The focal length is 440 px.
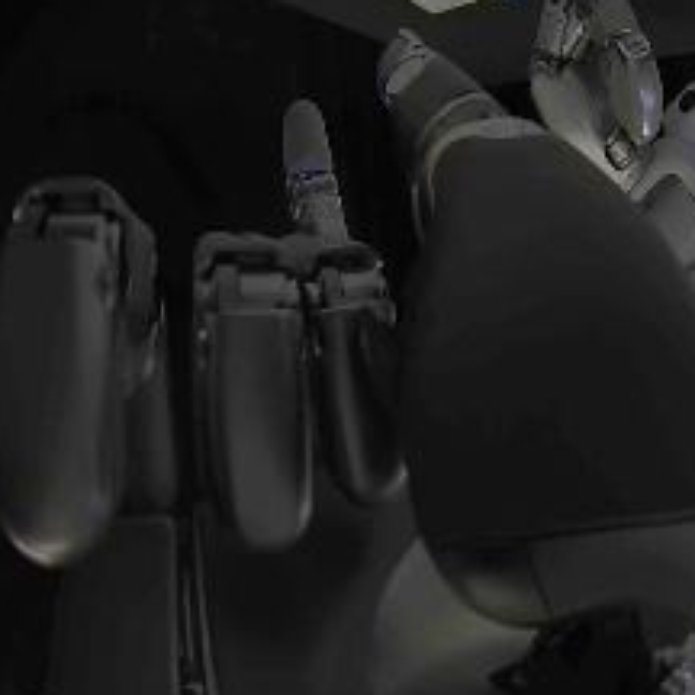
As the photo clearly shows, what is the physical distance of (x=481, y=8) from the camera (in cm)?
38.0

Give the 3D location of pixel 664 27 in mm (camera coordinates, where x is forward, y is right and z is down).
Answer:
(399, 424, -320)

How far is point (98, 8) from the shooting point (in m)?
0.598

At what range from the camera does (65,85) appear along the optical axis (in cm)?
61.1

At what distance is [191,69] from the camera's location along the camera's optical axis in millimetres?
704

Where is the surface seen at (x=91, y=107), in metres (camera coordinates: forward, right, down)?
(0.636, -0.459, -0.298)

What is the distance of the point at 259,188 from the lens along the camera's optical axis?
2.553ft

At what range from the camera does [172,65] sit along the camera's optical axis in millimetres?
687

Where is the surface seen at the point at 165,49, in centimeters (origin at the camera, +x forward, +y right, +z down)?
(67.7, -35.2, -41.0)

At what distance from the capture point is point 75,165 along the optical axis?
0.633 metres

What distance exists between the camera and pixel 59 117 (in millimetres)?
616

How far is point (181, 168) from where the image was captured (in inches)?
28.13
